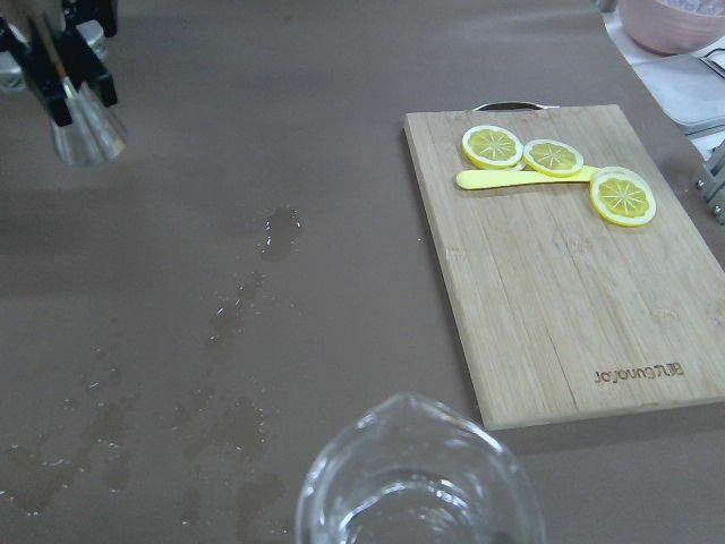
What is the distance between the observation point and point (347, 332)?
1.344 ft

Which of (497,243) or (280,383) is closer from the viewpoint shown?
(280,383)

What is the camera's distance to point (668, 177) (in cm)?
52.8

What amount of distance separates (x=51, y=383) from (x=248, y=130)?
0.972ft

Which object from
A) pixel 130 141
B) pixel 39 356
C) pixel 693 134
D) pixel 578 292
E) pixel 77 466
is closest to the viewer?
pixel 77 466

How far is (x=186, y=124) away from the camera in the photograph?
535 mm

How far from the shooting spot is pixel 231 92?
56.8cm

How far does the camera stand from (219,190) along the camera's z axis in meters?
0.486

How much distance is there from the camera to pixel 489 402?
36.7 cm

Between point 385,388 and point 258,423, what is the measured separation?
94mm

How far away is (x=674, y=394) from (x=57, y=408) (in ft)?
1.433

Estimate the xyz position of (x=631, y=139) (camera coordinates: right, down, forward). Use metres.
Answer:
(0.276, -0.135, 0.540)

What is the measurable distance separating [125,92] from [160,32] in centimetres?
11.8

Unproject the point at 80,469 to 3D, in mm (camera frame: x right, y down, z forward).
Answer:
(-183, 129, 339)

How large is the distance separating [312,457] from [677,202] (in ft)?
1.330

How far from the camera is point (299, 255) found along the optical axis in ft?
1.473

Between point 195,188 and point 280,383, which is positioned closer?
point 280,383

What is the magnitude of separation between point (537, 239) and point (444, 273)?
9.0 centimetres

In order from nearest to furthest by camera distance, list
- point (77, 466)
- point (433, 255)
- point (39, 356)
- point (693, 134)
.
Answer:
1. point (77, 466)
2. point (39, 356)
3. point (433, 255)
4. point (693, 134)

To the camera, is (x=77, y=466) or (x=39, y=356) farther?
(x=39, y=356)

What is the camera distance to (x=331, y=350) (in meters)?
0.400

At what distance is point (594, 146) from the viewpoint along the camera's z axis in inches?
20.85

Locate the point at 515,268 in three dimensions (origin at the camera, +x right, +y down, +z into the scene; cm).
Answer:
(12.6, -0.2, 43.5)
